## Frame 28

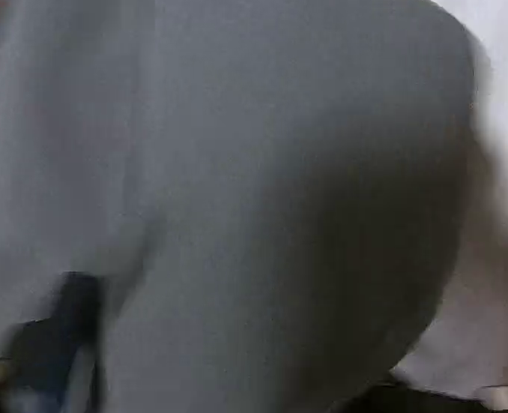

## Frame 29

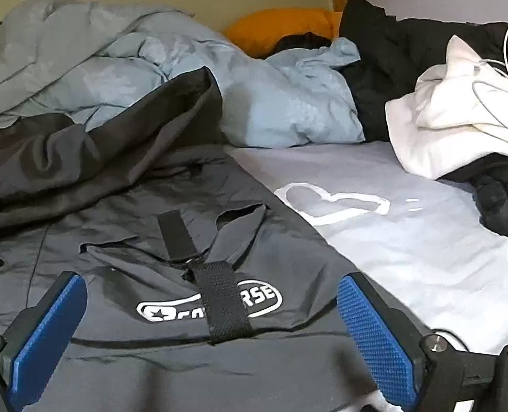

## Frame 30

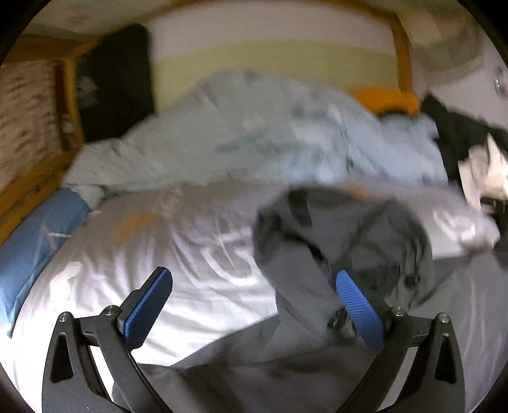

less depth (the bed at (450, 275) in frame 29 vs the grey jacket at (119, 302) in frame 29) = grey jacket
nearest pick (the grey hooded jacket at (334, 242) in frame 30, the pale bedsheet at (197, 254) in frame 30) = grey hooded jacket
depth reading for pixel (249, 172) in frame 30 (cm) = 60.1
